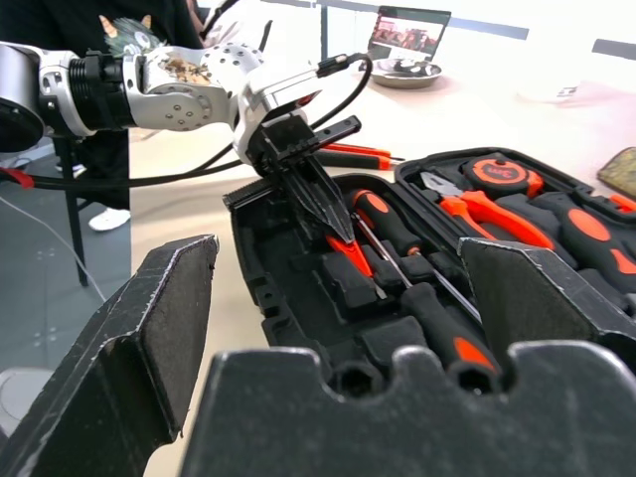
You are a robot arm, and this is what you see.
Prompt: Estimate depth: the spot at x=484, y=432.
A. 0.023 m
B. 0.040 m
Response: B.

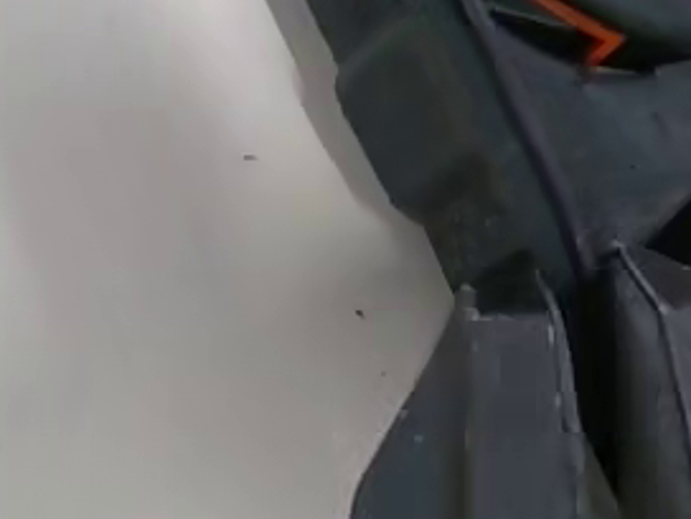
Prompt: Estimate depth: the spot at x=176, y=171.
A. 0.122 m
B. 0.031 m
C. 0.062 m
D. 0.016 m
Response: A.

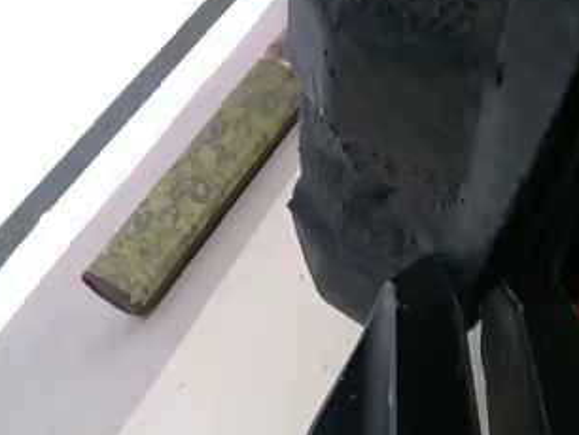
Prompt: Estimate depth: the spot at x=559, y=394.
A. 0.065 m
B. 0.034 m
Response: A.

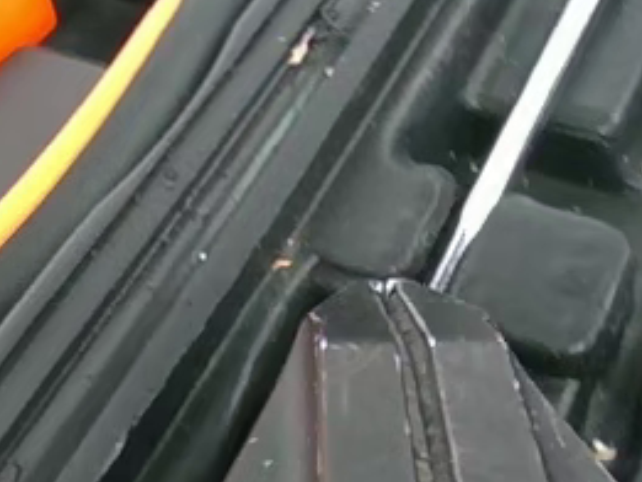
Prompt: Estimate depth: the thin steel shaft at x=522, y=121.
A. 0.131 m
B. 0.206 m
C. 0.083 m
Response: A.

